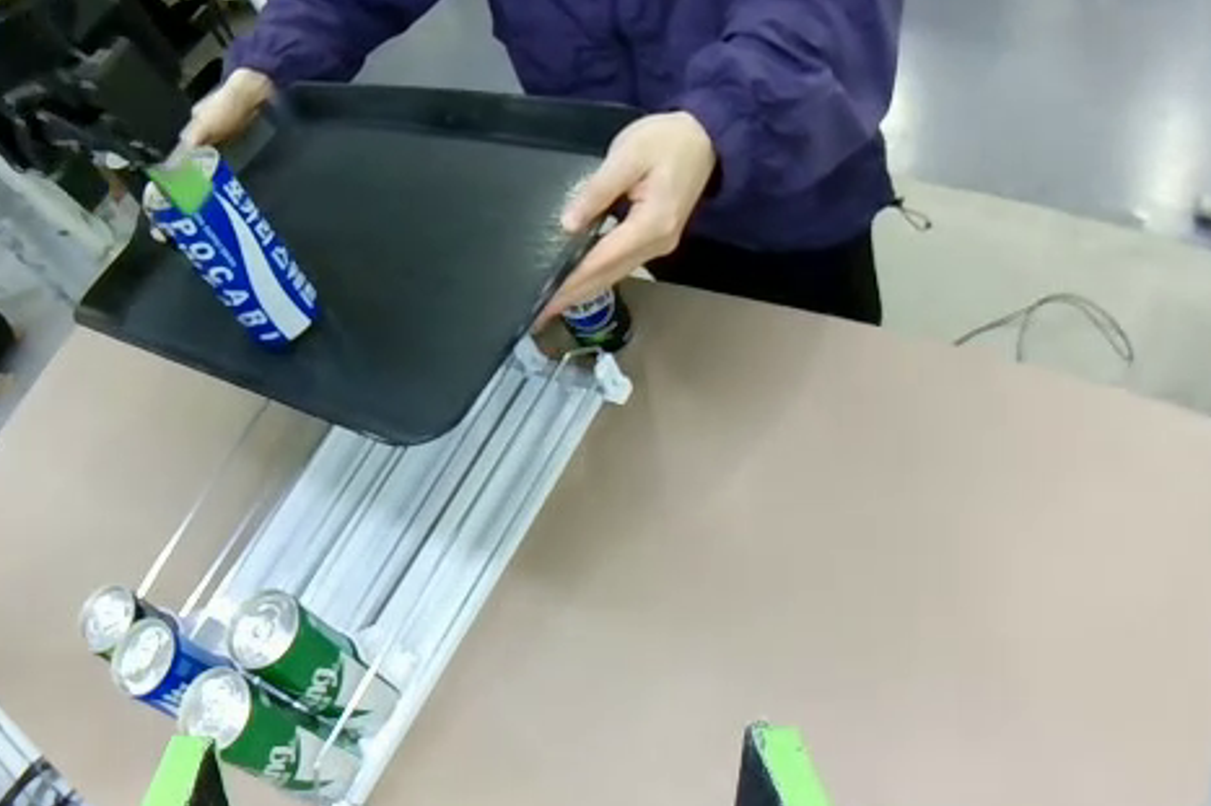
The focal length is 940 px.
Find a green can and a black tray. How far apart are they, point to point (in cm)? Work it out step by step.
Green can: at (281, 644), depth ≈ 51.1 cm
Black tray: at (418, 198), depth ≈ 62.4 cm
Gap across the image ≈ 28.9 cm
Depth gap = 62.4 - 51.1 = 11.3 cm
Total distance = sqrt(gap across the image^2 + depth gap^2) = sqrt(28.9^2 + 11.3^2) = 31.0 cm
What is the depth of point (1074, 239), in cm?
164.6
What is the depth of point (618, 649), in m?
0.590
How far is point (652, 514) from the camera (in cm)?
63.4
